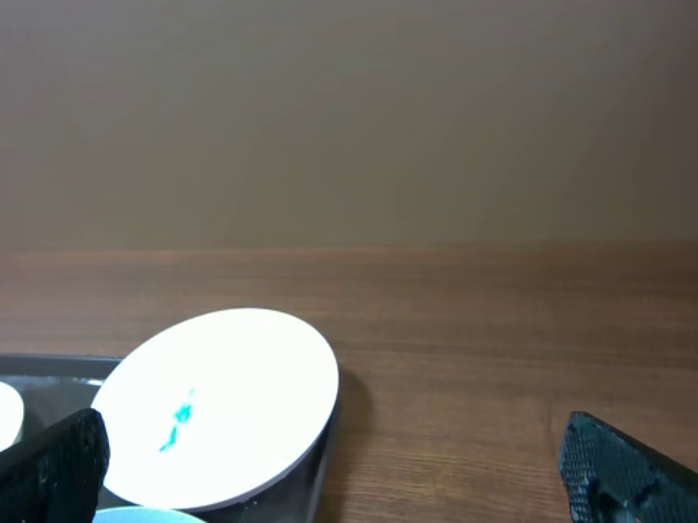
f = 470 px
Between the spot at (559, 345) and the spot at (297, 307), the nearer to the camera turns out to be the spot at (559, 345).
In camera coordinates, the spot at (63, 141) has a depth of 0.637 meters.
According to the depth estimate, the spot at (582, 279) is 0.511 meters from the camera.
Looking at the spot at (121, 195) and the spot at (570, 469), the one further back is the spot at (121, 195).
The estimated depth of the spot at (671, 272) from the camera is 0.508 meters.
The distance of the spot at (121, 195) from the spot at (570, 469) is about 0.690 meters.
